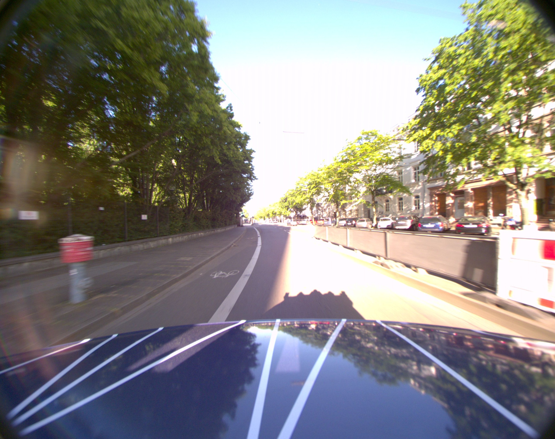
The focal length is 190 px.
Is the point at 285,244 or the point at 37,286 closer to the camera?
the point at 37,286

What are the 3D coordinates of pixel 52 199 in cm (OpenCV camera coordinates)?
(-778, -77, 671)

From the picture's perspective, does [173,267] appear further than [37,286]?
Yes

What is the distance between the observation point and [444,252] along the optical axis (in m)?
3.95

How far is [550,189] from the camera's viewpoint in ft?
49.6

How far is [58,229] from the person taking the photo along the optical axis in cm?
718

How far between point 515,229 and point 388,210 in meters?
17.0

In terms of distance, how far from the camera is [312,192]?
1757 inches

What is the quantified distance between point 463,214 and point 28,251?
30637 mm

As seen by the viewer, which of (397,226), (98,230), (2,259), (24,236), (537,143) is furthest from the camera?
(397,226)

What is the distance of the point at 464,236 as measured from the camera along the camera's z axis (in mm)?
14490

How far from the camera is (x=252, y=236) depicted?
20.6 m

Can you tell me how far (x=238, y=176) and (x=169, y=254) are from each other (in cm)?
1042

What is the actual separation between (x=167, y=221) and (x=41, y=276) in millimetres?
8866

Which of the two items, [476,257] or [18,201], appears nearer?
[476,257]

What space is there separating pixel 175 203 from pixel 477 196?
27378mm

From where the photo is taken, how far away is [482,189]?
18.3 m

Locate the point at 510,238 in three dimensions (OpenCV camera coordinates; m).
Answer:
(14.43, 1.06, 12.10)

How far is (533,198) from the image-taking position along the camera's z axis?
15.1 metres

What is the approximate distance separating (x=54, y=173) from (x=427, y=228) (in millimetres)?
22364

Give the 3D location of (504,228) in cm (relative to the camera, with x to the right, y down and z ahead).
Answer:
(1643, 52, 1420)

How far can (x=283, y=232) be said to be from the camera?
75.6ft

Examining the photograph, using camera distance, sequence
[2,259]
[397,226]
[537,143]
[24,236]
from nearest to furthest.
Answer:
1. [2,259]
2. [24,236]
3. [537,143]
4. [397,226]
